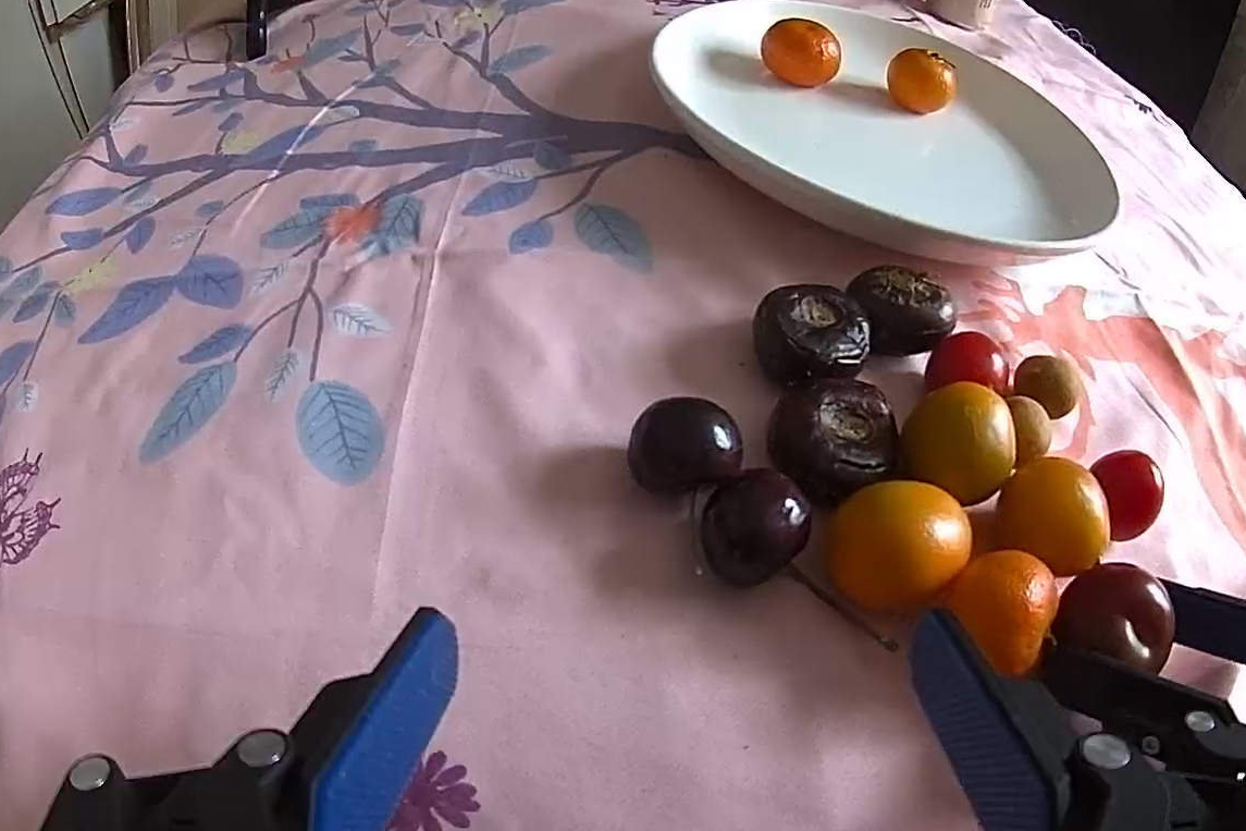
Q1. The dark cherry seen at x=683, y=442: how wide, in cm?
A1. approx. 3.1 centimetres

Q2. which is deeper the white plate seen at x=992, y=176 or the dark cherry seen at x=683, y=442
A2. the white plate

Q3. Guess how far the dark plum seen at x=811, y=333 is from the lens. Use cm.
A3. approx. 21.1 centimetres

